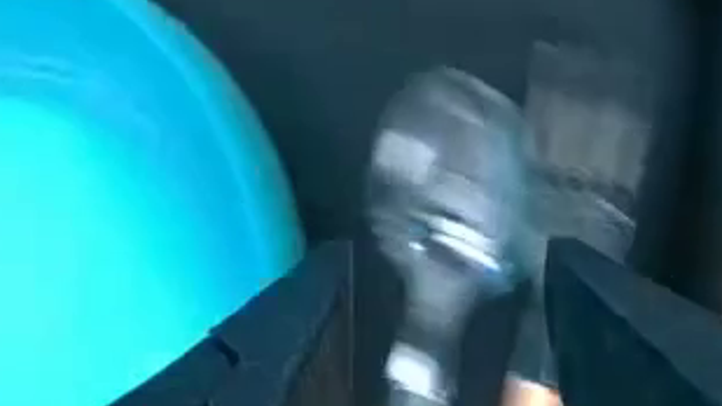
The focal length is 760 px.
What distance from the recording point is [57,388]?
0.24 metres

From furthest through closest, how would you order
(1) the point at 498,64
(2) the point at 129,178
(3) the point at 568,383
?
(2) the point at 129,178
(1) the point at 498,64
(3) the point at 568,383

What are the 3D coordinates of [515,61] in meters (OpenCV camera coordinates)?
(0.046, -0.042, 0.220)

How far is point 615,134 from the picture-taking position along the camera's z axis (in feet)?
0.69

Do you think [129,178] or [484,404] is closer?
[484,404]

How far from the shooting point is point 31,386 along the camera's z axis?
24.5cm

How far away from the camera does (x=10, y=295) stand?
250 millimetres

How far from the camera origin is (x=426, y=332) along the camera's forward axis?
222 mm

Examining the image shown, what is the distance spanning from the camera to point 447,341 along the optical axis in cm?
22.1

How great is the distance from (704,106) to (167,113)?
0.16m

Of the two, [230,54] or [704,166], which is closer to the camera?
[704,166]

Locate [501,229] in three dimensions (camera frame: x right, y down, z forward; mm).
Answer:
(40, 7, 218)

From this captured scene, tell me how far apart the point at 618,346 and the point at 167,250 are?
0.18 meters

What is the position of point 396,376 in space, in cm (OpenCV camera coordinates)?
(1.0, 4.8, 21.4)

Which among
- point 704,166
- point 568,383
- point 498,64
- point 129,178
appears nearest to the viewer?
point 568,383

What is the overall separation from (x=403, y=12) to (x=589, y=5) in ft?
0.18

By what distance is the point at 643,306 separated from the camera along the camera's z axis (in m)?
0.08

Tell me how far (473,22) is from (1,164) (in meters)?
0.16

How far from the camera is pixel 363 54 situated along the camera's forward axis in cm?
23.1

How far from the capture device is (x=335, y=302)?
0.08m

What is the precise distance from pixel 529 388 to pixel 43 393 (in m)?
0.15

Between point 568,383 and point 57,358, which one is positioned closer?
point 568,383

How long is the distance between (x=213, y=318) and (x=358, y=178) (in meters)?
0.06
